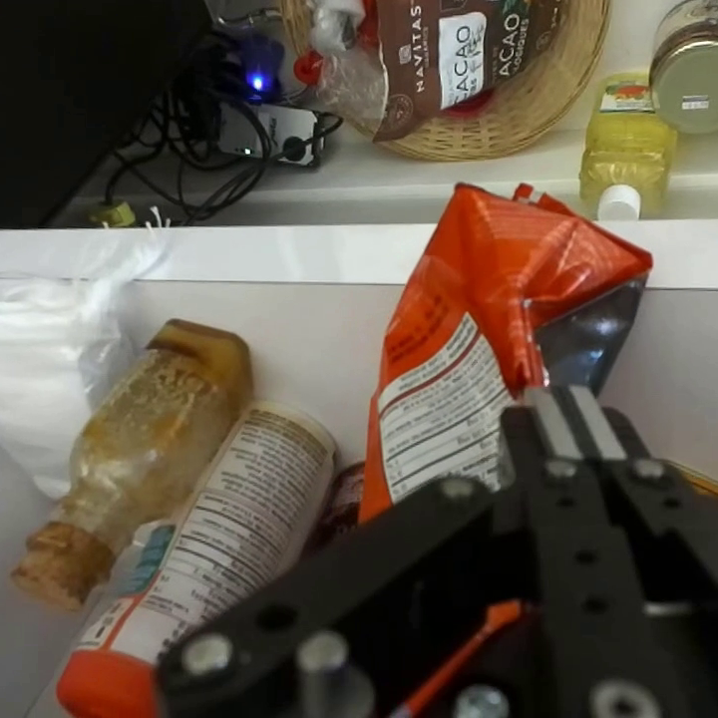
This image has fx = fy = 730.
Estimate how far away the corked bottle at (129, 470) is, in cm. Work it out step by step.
Real span ≈ 11.9 cm
Edges: (45, 600), (221, 331)
Span in pixels = √((221 − 45)² + (600 − 331)²) = 321 px
Depth = focal length × real span ÷ span in pixels = 730 × 11.9 ÷ 321 = 27.1 cm
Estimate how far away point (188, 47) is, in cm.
55.0
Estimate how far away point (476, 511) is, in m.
0.12
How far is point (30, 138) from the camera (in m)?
0.42
